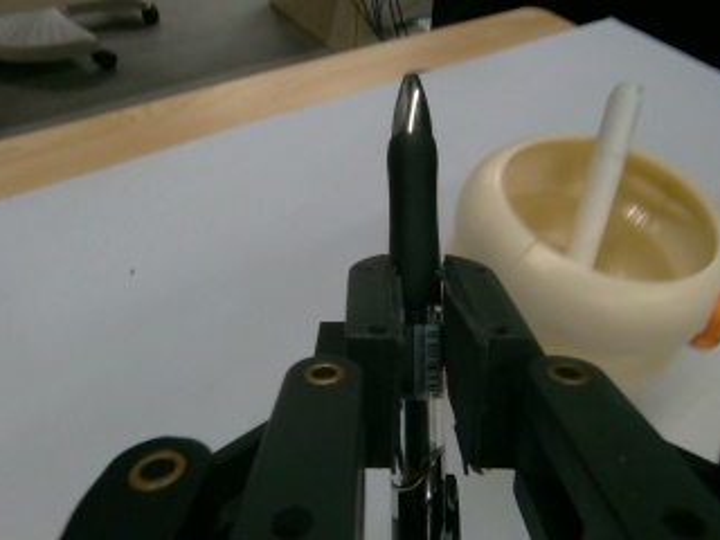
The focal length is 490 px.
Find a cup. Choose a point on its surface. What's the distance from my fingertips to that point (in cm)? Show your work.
Where the fingertips would meet: pixel (409, 302), depth ≈ 11.4 cm
Cup: pixel (613, 313), depth ≈ 15.1 cm
Ahead = object depth - fingertip depth = 15.1 - 11.4 = 3.7 cm
Right of the fingertips ≈ 6.7 cm
Down from the fingertips ≈ 0.6 cm
Total distance = √(ahead² + right² + down²) = √(3.7² + 6.7² + 0.6²) = 7.7 cm
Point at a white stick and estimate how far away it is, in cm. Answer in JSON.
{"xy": [613, 142], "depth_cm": 18.9}
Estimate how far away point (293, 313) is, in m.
0.254
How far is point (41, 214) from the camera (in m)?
0.284
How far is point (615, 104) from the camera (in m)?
0.187
